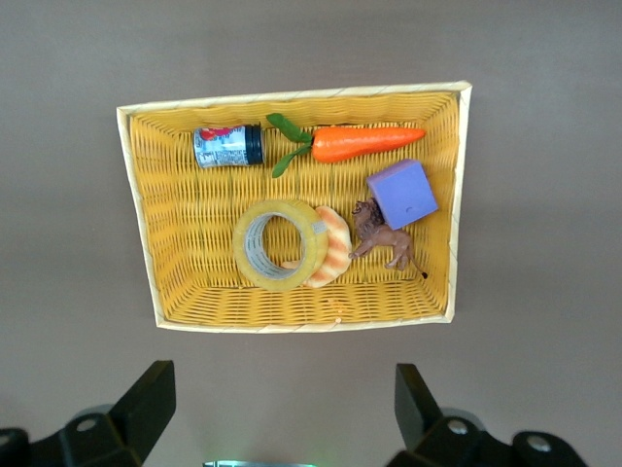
Seen from the camera, the striped croissant toy at (333, 248) lies at a depth of 48.3 cm.
The striped croissant toy at (333, 248) and point (487, 404) sit about 36.2 cm from each other.
The image puts point (305, 405) at a depth of 58.9 cm.
The nearer to the camera, of point (564, 82) and point (487, 404), is point (564, 82).
The depth of point (125, 111) is 41.1 cm.
Point (218, 121) lies at roughly 44.4 cm from the camera.
Point (125, 111) lies at a distance from point (575, 349) of about 68.7 cm.
